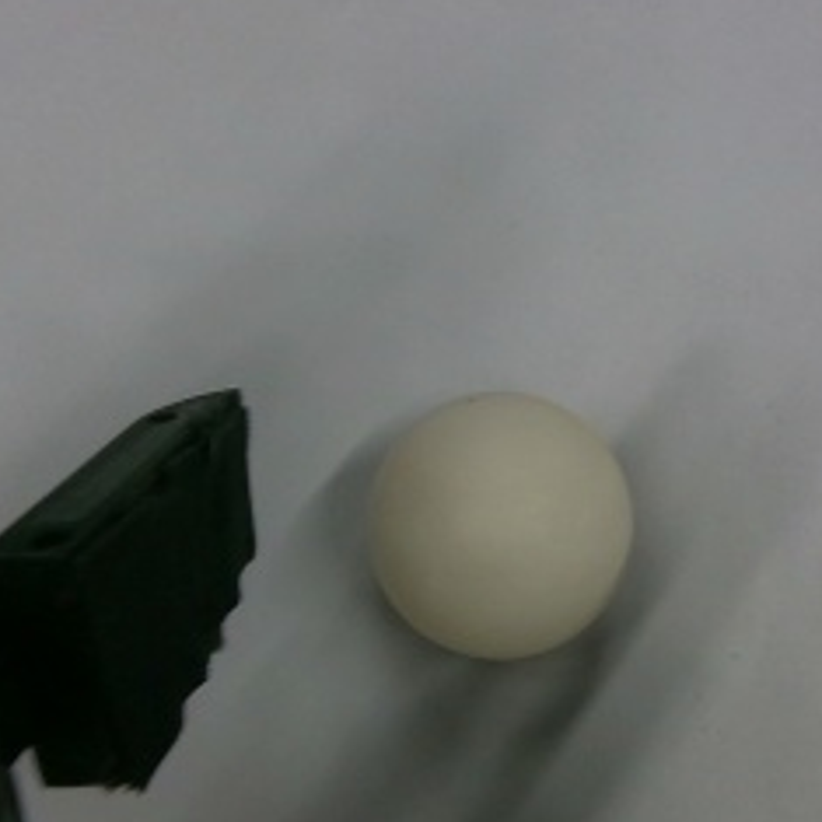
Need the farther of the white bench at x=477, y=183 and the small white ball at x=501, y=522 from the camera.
The white bench, by depth.

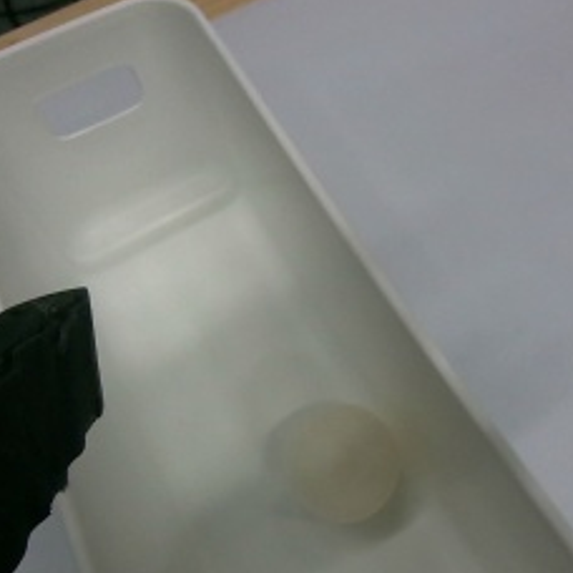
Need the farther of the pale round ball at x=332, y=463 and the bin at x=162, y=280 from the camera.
The bin, by depth.

